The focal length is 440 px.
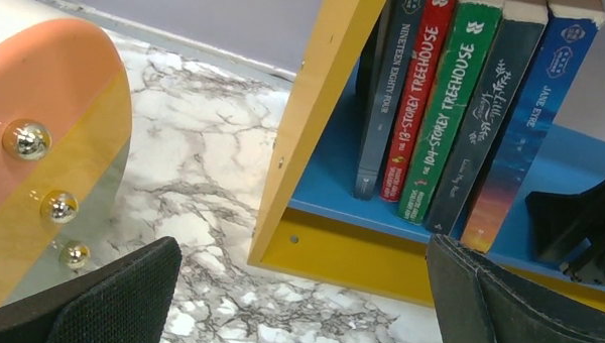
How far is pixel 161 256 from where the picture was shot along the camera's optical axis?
0.457ft

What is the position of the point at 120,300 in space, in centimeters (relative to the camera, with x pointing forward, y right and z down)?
(11.1, -4.6, 3.3)

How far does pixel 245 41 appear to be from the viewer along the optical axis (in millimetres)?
622

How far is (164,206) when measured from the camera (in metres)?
0.474

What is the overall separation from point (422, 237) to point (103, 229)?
12.24 inches

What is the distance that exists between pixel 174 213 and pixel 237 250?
78mm

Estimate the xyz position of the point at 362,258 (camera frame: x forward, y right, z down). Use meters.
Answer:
(0.488, 0.068, 0.099)

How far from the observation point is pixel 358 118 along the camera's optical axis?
1.368ft

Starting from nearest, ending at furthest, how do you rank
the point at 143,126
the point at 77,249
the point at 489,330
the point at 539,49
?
the point at 489,330 → the point at 539,49 → the point at 77,249 → the point at 143,126

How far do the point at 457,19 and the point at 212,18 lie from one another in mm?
443

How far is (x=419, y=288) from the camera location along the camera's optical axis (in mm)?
487

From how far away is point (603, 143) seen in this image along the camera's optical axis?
0.510 m

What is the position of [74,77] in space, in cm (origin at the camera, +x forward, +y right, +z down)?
(28.2, -14.3, -5.9)

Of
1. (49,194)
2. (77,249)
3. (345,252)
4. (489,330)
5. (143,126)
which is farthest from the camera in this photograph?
(143,126)

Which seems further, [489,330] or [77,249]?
[77,249]

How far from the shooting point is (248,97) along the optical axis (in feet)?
1.954

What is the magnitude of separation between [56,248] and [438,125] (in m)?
0.299

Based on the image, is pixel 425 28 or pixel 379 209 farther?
pixel 379 209

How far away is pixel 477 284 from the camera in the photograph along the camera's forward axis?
0.350 feet

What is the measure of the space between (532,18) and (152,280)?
0.217 m

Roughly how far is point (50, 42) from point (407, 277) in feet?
1.323

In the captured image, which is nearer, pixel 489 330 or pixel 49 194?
pixel 489 330

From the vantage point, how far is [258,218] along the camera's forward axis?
461 millimetres
